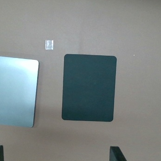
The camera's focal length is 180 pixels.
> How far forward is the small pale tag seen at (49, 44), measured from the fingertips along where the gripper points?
405 millimeters
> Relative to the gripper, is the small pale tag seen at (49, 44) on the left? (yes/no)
yes
